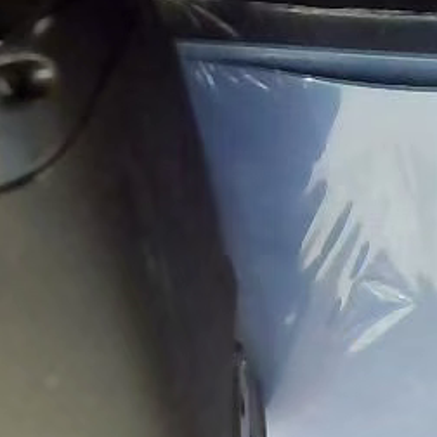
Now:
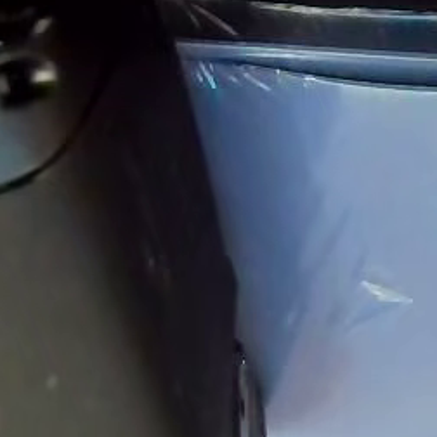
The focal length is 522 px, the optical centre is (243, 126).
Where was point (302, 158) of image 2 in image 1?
moved
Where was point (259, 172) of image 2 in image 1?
moved
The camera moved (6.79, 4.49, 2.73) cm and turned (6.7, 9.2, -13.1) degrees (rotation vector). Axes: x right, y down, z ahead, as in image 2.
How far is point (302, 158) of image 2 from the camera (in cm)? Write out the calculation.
Same point in image 1: it moved, so can't triangulate
Depth by eye ~ 7.7 cm
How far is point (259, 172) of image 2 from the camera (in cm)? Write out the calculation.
Same point in image 1: it moved, so can't triangulate
Depth by eye ~ 7.8 cm
